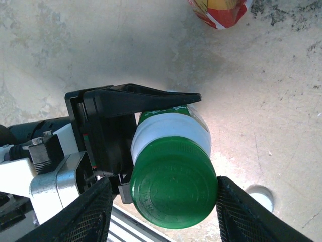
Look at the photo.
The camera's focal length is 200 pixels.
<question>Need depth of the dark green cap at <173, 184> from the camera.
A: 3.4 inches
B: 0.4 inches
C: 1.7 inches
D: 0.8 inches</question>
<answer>A</answer>
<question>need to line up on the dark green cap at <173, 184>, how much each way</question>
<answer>Right 0.2 inches / up 0.3 inches.</answer>
